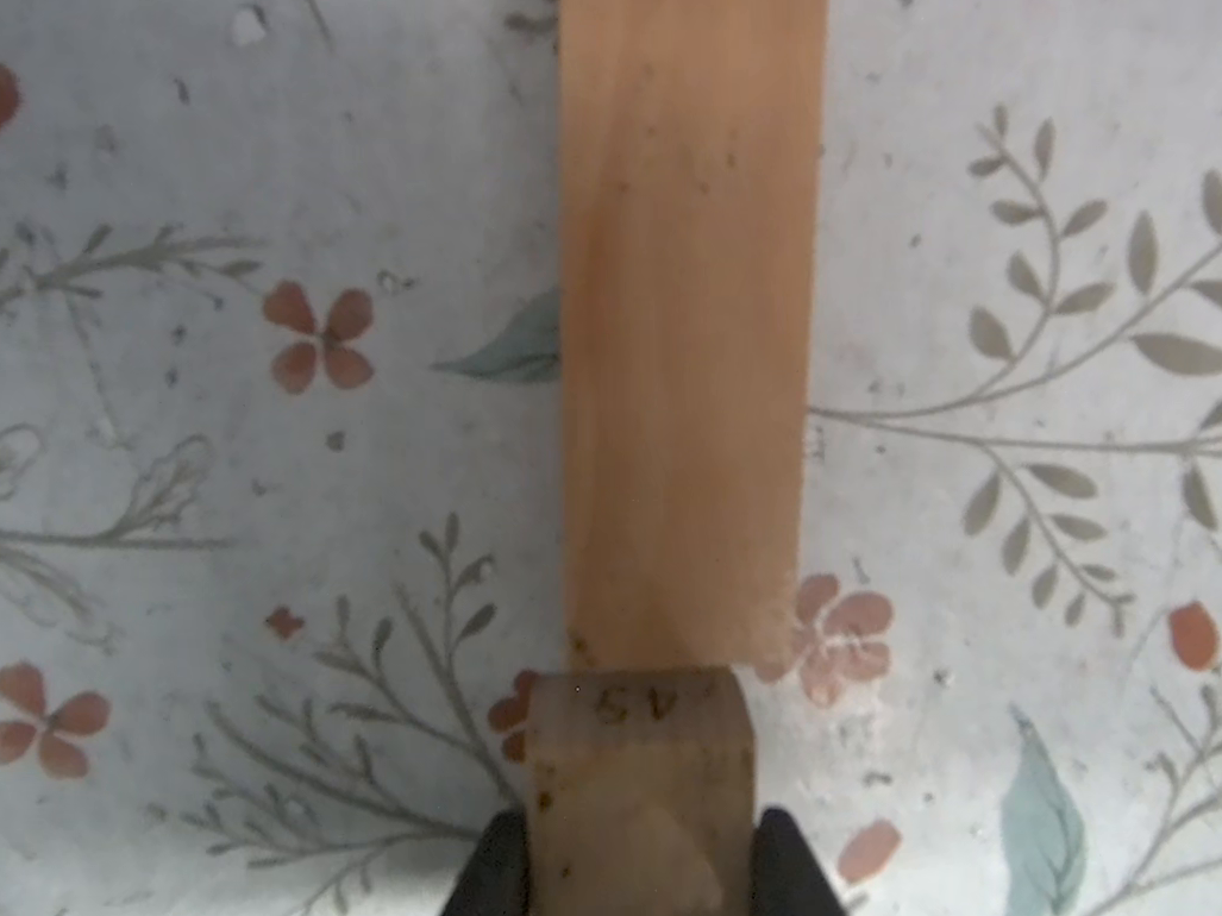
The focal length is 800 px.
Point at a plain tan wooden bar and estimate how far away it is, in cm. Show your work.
Position in the image: (677, 884)
Edge pixels: (532, 891), (747, 891)
Size in the image = 747 - 532 = 215 px
True size ~ 2.1 cm
Distance = focal length * true size / size in the image = 800 * 2.1 / 215 = 7.8 cm
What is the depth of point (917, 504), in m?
0.10
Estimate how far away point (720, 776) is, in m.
0.08
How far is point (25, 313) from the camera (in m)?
0.08
